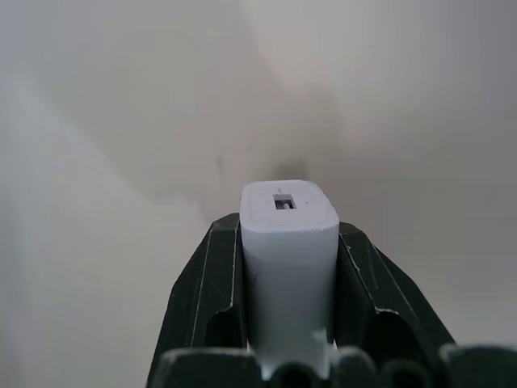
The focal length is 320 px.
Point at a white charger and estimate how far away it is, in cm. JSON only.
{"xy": [289, 221], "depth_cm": 7.0}
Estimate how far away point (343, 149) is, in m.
0.112
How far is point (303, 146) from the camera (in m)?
0.113
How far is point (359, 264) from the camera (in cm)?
6.8
